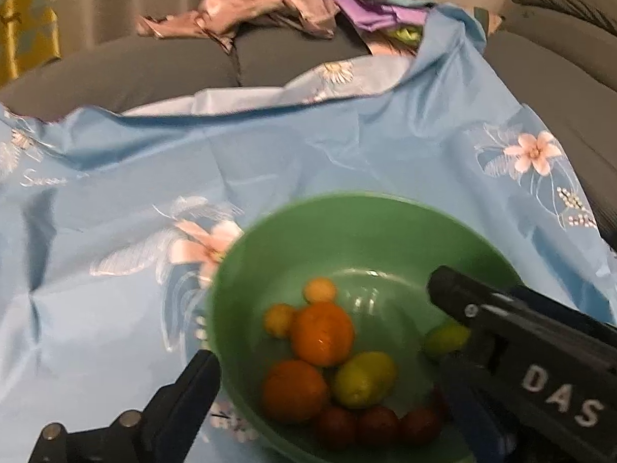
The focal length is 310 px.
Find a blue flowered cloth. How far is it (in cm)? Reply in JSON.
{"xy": [80, 238], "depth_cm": 26.6}
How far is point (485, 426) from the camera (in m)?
0.065
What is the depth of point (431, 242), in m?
0.247
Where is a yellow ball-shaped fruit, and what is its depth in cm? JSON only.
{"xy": [277, 320], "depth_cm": 21.8}
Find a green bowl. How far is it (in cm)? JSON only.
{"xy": [379, 247], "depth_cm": 26.2}
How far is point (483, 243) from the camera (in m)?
0.218
